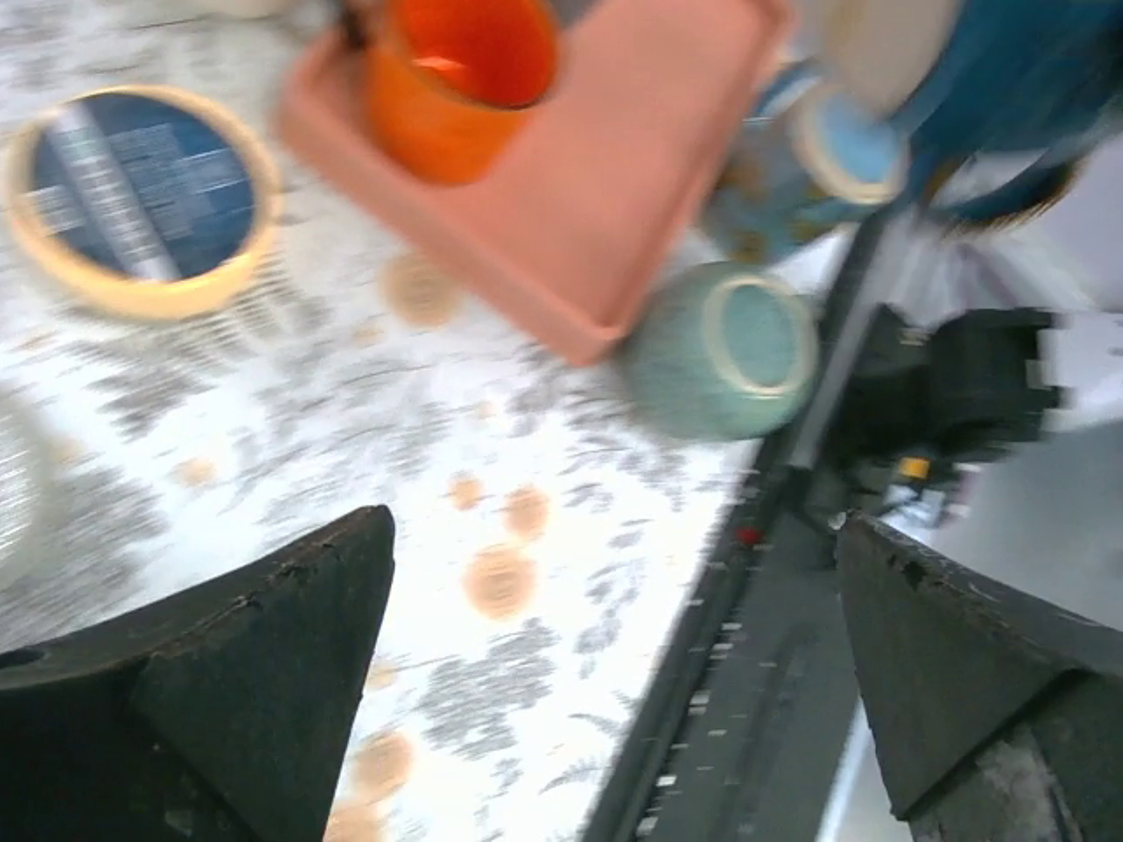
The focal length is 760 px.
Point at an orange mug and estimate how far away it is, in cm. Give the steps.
Position in the image: (464, 53)
Edge pixels: (364, 92), (550, 92)
Apparent size = 550 - 364 = 186 px
Actual size ≈ 9.5 cm
Distance = focal length · actual size / apparent size = 760 · 9.5 / 186 = 38.8 cm
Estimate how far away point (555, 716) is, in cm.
41.6
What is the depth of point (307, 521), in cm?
37.9
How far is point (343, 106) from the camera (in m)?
0.414
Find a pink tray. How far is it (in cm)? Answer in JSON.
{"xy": [557, 232], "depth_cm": 46.1}
